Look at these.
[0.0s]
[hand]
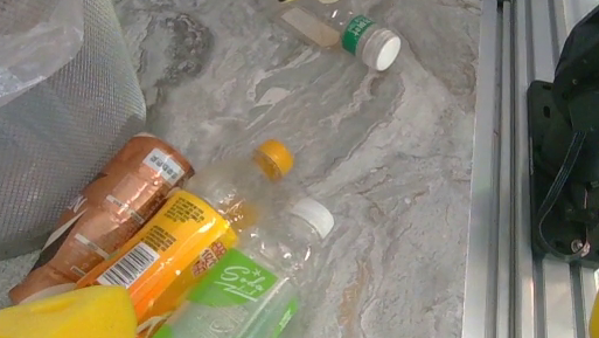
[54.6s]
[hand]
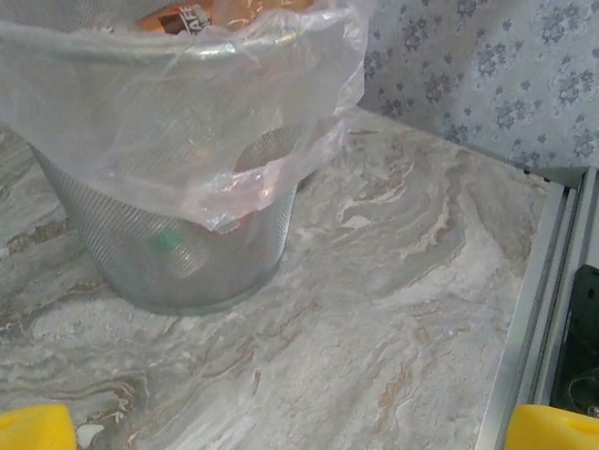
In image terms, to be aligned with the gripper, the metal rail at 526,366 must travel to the left.
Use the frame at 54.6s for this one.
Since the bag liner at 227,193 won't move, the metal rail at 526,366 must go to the left in the image to meet it.
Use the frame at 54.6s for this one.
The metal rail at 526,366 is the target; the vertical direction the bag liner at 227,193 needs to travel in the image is down.
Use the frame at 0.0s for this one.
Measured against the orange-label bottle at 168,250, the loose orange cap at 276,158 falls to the right in the image.
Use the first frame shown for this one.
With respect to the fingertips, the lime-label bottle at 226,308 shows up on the left side of the frame.
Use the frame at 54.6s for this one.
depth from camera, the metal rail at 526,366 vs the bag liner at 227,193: farther
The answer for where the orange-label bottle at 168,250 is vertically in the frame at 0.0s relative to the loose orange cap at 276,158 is down.
